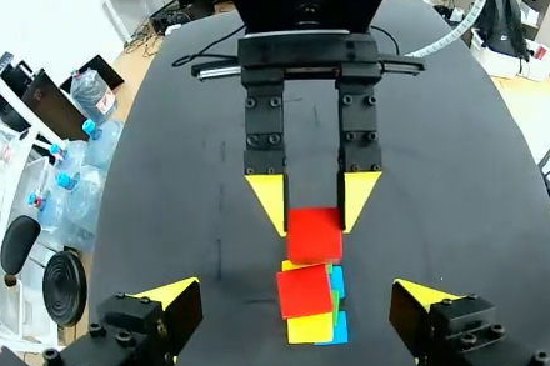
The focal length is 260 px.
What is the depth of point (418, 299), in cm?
7.8
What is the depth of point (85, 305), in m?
0.706
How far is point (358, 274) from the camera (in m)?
0.258
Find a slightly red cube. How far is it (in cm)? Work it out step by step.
Location: (314, 227)
Opposite edges: (288, 236), (341, 236)
Size in the image = 341 - 288 = 53 px
True size ≈ 3.2 cm
Distance from the camera = focal length · true size / size in the image = 260 · 3.2 / 53 = 15.7 cm
